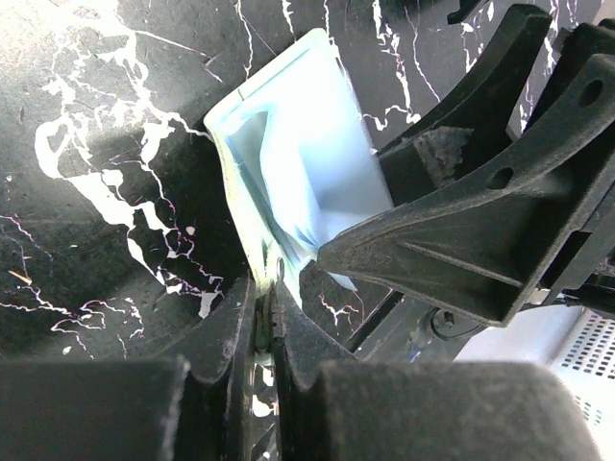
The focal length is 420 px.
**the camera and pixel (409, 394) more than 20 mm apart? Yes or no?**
yes

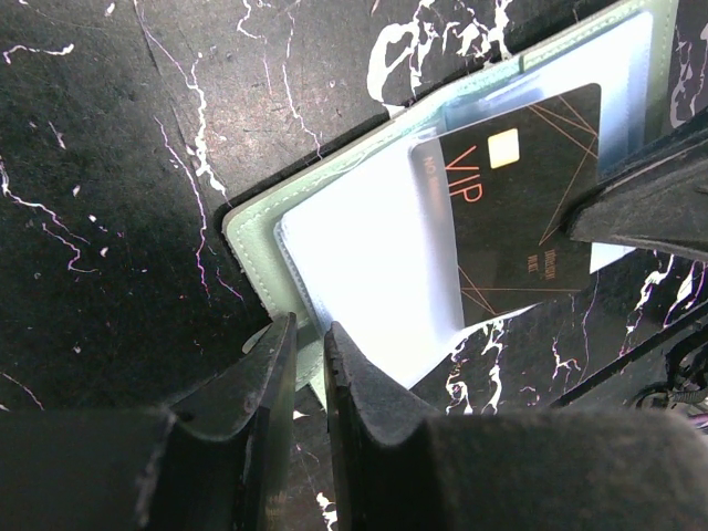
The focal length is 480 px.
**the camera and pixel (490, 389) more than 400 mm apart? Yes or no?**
no

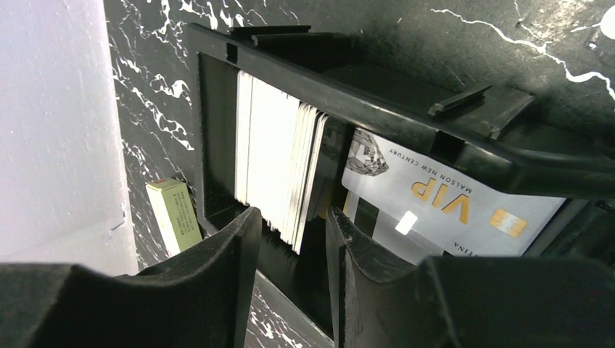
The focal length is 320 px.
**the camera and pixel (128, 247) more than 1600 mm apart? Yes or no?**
no

